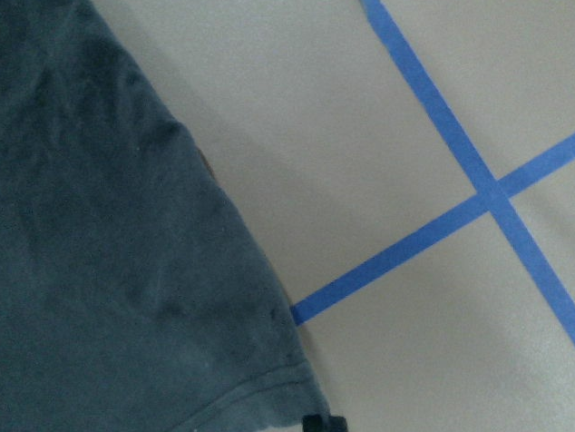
**depth of the spot at [121, 24]
Reply in plain English.**
It's 8.2 inches away.

**For this image, determine the depth of the spot at [128, 107]. Reply in plain English.**
About 8.0 inches from the camera.

**Judge whether the spot at [345, 288] lies more than 4 inches away from the camera.**
Yes

